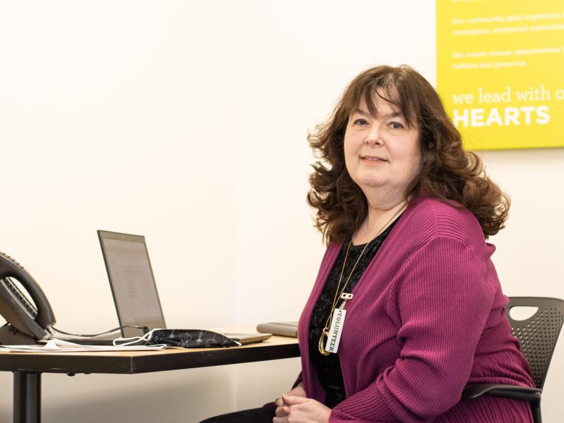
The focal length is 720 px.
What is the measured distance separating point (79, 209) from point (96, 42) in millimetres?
597

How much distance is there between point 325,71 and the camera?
3.15 m

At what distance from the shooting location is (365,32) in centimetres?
308

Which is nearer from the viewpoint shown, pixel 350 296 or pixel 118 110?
pixel 350 296

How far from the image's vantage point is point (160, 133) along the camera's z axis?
283cm

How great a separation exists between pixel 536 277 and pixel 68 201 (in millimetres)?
1731

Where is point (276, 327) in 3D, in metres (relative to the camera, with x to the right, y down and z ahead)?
(-0.02, 0.38, 2.33)

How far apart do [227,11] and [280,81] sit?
1.36 ft

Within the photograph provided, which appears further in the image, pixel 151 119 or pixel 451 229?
pixel 151 119

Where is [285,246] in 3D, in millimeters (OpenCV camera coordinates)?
(14, 156, 3201)

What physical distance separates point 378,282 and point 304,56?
177 centimetres

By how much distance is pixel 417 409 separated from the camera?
1.51 meters

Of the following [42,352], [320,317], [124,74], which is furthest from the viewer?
[124,74]

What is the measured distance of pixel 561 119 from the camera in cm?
272

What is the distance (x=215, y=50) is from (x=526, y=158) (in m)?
1.41

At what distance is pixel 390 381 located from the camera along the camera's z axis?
1547 mm

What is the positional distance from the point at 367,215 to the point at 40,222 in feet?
3.29

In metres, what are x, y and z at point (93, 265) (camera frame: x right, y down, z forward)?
(-0.64, 0.18, 2.42)

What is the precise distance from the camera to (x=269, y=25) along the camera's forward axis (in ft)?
10.7

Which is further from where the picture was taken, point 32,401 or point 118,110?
point 118,110

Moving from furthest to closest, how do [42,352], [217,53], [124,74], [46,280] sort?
1. [217,53]
2. [124,74]
3. [46,280]
4. [42,352]

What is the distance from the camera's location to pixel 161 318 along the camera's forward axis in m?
2.23

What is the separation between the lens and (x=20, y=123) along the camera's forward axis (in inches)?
84.9
